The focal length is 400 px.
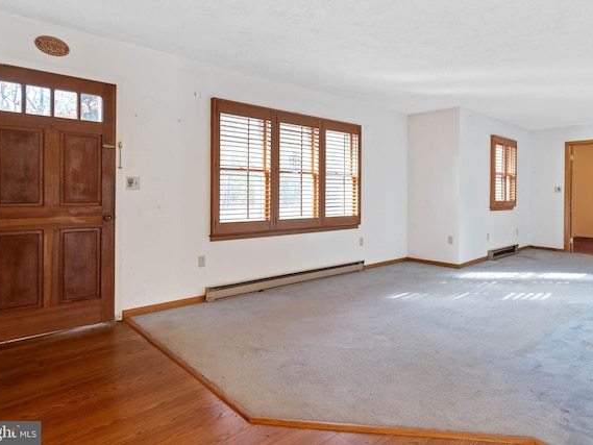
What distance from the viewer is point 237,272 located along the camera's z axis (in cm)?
439

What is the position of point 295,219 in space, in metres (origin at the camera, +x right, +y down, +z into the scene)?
(-0.01, -0.04, 4.88)

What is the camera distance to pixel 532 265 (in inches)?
245

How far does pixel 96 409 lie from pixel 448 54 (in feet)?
12.6

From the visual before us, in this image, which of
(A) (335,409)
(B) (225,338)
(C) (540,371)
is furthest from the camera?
(B) (225,338)

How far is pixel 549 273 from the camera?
5.57m

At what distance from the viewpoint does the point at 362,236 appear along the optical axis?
5784 mm

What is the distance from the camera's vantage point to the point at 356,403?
2121 millimetres

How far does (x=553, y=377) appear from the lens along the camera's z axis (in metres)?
2.37

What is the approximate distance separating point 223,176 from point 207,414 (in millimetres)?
2607

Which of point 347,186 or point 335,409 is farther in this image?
point 347,186

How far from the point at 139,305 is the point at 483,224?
5347 mm

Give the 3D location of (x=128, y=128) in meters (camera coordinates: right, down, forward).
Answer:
(-1.48, -0.83, 3.55)

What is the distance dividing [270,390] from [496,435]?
116 cm

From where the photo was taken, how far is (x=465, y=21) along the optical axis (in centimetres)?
297

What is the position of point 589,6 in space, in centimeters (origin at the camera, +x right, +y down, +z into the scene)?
(199, -147, 270)

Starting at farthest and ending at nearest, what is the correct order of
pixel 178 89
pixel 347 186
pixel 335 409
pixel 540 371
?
pixel 347 186 → pixel 178 89 → pixel 540 371 → pixel 335 409

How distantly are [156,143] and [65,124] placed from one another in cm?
76

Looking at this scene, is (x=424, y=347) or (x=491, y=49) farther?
(x=491, y=49)

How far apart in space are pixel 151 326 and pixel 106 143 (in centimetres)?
160

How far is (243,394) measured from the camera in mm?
2237

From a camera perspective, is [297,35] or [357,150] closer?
[297,35]

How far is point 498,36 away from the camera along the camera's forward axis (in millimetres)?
3254
